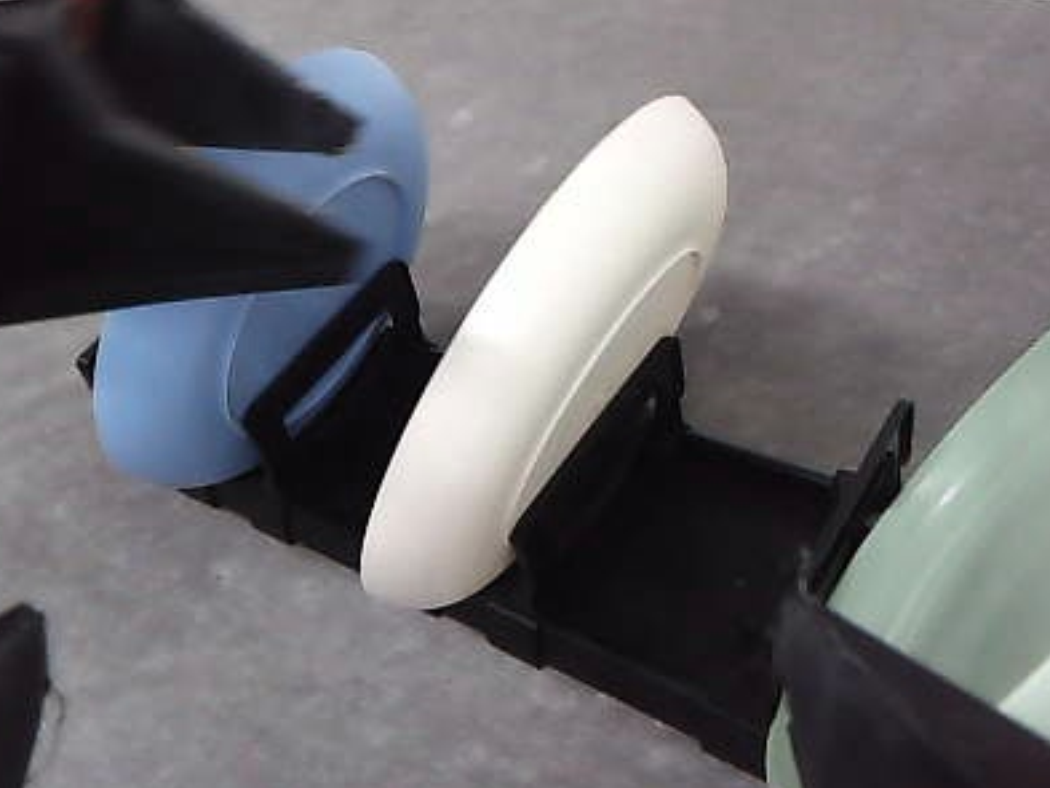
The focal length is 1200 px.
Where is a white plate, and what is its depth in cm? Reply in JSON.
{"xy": [597, 276], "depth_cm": 34.1}
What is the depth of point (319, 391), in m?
0.527
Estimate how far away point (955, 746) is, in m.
0.092
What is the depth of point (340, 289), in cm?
51.2
